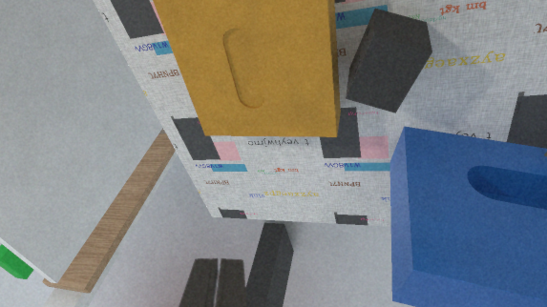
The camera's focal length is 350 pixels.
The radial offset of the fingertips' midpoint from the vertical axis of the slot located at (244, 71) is 13.4 centimeters.
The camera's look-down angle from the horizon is 44 degrees.
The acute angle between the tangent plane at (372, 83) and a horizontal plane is 0 degrees.
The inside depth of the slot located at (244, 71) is 0.4 centimeters.
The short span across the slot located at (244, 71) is 3.4 centimeters.
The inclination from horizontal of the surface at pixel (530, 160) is 90 degrees.
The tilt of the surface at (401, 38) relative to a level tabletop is 89 degrees.
